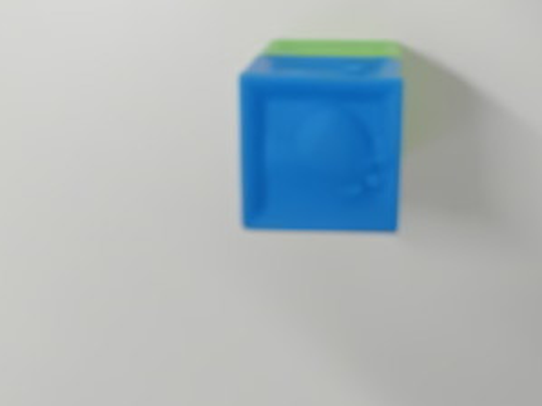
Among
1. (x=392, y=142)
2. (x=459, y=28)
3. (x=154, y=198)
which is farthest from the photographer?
(x=154, y=198)

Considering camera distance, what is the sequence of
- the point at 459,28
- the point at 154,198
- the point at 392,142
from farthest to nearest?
1. the point at 154,198
2. the point at 459,28
3. the point at 392,142

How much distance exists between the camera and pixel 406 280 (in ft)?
1.380

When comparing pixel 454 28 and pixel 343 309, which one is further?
pixel 343 309

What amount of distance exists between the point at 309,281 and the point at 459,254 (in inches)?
2.79

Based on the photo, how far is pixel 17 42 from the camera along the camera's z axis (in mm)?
408

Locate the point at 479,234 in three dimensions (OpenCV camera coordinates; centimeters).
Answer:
(9.5, 1.4, 41.2)

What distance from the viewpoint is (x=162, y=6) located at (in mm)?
399

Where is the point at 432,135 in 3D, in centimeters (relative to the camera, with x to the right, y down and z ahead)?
(7.1, -3.0, 40.3)

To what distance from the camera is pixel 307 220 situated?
31.1 cm

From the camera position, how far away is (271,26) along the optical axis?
0.397 m

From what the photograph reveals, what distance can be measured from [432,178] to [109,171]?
0.144 m

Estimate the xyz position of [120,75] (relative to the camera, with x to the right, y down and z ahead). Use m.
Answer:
(-0.065, -0.055, 0.408)

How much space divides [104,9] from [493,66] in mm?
168

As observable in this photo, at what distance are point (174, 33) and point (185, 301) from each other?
0.122 metres

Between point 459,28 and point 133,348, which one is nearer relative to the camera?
point 459,28

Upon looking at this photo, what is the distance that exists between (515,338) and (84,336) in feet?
0.666

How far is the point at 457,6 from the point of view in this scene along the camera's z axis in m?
0.388

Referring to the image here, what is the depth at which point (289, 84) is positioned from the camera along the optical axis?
0.991ft

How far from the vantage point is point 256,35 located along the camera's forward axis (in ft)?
1.307

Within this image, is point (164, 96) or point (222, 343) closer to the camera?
point (164, 96)

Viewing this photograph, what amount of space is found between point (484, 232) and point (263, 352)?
11.8 centimetres

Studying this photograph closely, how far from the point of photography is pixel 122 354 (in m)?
0.441
